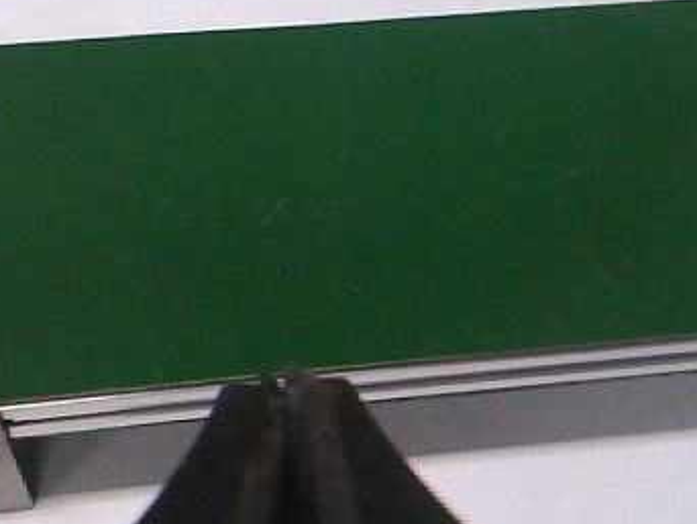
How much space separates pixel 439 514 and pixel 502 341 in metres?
0.228

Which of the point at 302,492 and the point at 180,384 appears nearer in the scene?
the point at 302,492

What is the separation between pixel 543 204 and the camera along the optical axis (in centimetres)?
34.2

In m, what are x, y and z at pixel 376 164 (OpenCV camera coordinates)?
(0.010, -0.034, 0.346)

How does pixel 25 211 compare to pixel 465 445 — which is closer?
pixel 25 211

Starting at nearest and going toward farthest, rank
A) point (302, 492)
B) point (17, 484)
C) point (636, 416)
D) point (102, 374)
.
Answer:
point (302, 492) → point (102, 374) → point (17, 484) → point (636, 416)

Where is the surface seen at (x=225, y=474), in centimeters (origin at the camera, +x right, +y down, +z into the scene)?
(-1.1, 1.9, 9.2)

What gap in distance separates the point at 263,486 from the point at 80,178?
0.260m

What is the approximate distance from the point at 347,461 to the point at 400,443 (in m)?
0.276

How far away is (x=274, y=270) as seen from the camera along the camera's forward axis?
1.043 ft

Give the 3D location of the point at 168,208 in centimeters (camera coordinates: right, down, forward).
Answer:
(-6.0, -1.8, 32.8)

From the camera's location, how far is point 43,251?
314mm

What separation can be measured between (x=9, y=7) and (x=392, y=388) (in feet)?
0.943

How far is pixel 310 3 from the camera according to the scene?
0.489 metres

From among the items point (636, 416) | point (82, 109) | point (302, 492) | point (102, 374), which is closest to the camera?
point (302, 492)

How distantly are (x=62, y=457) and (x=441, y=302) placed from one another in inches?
5.71

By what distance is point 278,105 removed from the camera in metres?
0.359

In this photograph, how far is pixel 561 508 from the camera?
0.357m

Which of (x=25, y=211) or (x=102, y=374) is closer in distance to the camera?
(x=102, y=374)

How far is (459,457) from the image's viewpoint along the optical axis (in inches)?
14.36

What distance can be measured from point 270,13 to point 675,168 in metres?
0.217

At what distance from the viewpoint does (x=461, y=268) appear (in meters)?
0.324

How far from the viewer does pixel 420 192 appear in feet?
1.118
